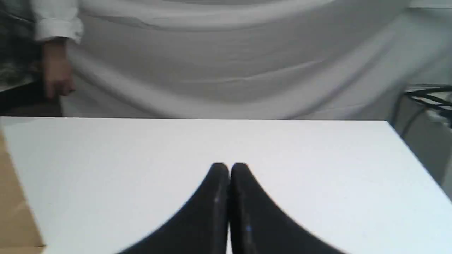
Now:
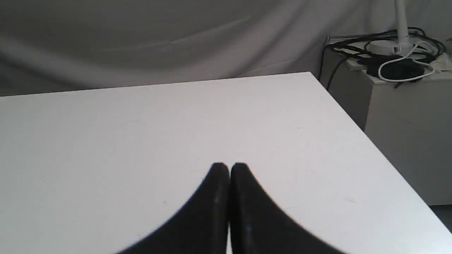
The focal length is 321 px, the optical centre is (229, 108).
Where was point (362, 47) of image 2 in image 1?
[444, 98]
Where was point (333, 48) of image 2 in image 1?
[411, 97]
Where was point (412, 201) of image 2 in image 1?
out of view
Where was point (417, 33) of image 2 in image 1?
out of view
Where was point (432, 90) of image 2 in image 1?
out of view
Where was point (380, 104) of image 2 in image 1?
out of view
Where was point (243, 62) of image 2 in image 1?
[311, 102]
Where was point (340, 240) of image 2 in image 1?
out of view
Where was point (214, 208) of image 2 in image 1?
on the gripper
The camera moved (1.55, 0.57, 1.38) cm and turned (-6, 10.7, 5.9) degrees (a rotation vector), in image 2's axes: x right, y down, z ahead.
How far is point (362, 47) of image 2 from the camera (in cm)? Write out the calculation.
Same point in image 1: (444, 98)
Lens distortion: small
Without the rotation = (444, 98) rotated by (6, -10.7, -5.9) degrees = (364, 49)
Parallax in x = 364 − 362 = 2 px, too small to triangulate
Depth by eye ≈ 120.7 cm
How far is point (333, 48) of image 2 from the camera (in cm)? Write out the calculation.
Same point in image 1: (411, 97)
Lens distortion: small
Without the rotation = (411, 97) rotated by (6, -10.7, -5.9) degrees = (337, 51)
Parallax in x = 337 − 333 = 4 px, too small to triangulate
Depth by eye ≈ 122.4 cm
